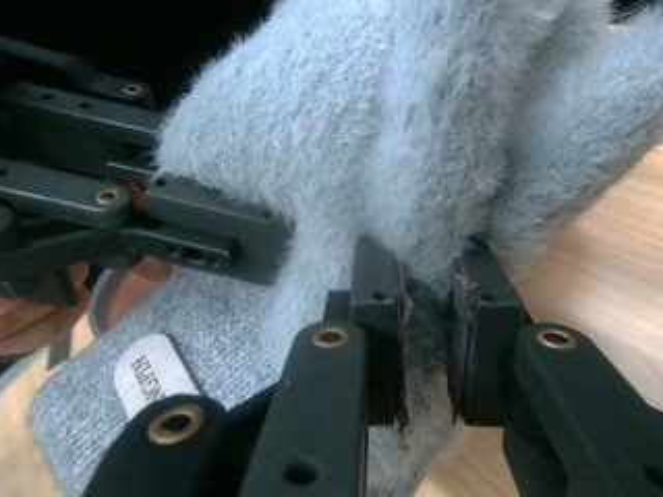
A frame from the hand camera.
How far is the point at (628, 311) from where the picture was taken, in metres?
The distance between the lens and the point at (628, 311) is 0.227 metres.
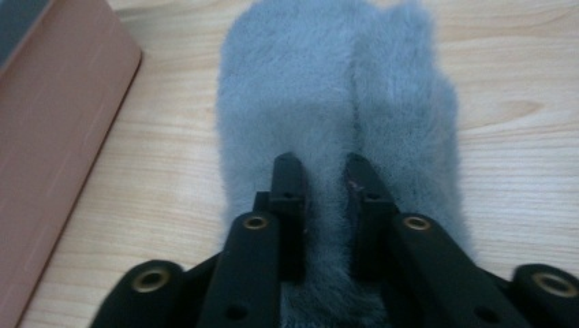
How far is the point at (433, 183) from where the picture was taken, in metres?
The distance between the lens and the point at (433, 183) is 0.106 metres.
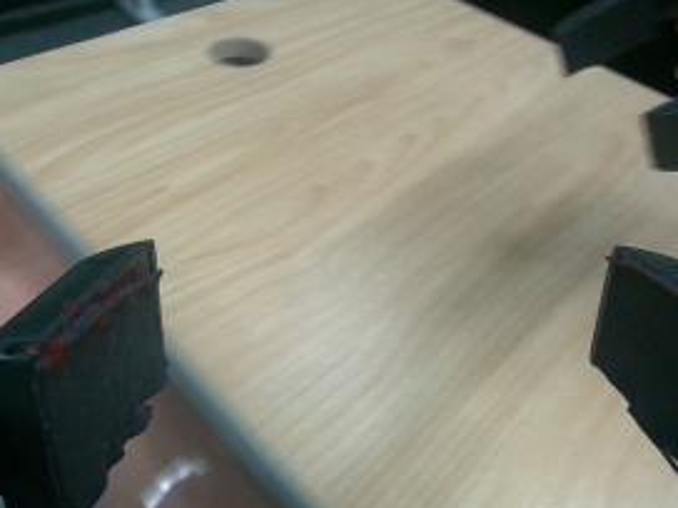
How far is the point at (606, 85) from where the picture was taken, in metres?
The distance between the lens and the point at (606, 85) is 0.469 metres.
